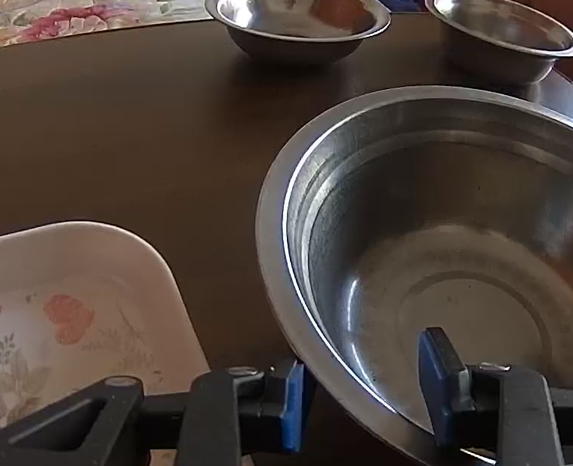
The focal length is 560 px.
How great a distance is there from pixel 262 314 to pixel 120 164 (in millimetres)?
124

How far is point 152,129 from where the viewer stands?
0.319 m

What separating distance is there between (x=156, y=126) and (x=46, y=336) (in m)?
0.158

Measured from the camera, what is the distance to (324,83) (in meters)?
0.377

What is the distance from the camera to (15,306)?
0.202 m

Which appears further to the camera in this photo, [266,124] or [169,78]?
[169,78]

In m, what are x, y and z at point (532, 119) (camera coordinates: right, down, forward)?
(0.101, -0.047, 0.211)

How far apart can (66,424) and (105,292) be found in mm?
127

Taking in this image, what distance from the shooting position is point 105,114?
32.8 cm

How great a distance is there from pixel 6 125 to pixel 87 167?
0.078 metres

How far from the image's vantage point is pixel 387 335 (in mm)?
188

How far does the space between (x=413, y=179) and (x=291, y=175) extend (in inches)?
2.40

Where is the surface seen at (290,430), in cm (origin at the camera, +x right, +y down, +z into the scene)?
(0.0, 3.7, 10.0)

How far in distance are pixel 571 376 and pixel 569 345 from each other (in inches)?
0.54

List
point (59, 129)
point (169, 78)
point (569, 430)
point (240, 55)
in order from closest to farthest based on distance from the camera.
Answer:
point (569, 430) → point (59, 129) → point (169, 78) → point (240, 55)

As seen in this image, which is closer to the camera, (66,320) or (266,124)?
(66,320)

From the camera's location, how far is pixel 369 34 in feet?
1.171

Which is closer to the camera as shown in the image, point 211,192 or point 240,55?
point 211,192

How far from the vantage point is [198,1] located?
121.0 centimetres

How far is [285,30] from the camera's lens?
16.47 inches

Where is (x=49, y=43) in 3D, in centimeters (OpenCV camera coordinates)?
(-19.3, -14.6, 39.8)

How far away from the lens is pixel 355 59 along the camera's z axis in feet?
1.341

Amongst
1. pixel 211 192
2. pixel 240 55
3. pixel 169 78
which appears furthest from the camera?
pixel 240 55
